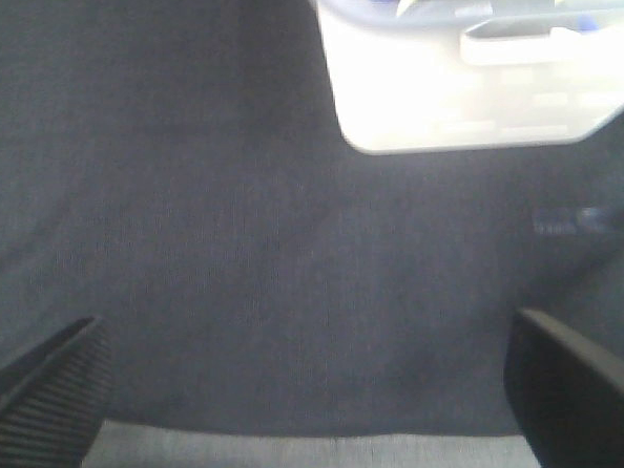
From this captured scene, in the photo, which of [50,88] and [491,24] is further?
[50,88]

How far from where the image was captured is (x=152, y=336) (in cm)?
42.4

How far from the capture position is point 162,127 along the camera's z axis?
47.9 centimetres

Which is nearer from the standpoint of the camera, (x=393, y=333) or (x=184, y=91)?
(x=393, y=333)

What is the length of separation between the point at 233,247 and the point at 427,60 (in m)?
0.224

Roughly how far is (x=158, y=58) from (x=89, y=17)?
9.1 centimetres

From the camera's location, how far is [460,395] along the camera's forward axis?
39.2cm

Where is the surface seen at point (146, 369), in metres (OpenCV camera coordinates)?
(-0.130, 0.107, 0.417)

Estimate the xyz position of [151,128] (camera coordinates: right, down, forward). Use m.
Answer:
(-0.147, -0.097, 0.480)

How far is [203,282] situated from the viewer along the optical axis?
43.4 centimetres

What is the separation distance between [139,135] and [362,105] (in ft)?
0.745

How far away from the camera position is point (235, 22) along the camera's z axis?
1.666 ft

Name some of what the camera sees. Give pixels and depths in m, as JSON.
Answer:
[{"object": "white basket", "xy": [473, 87], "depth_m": 0.333}, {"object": "bench", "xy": [180, 192], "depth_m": 0.459}, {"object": "lighter grey strip", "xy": [305, 460], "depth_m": 0.388}]

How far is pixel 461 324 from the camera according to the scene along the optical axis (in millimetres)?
408

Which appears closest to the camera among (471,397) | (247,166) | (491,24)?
(491,24)

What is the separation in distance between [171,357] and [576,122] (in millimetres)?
361

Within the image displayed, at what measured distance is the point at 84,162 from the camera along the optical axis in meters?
0.474

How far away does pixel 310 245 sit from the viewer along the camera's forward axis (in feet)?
1.434
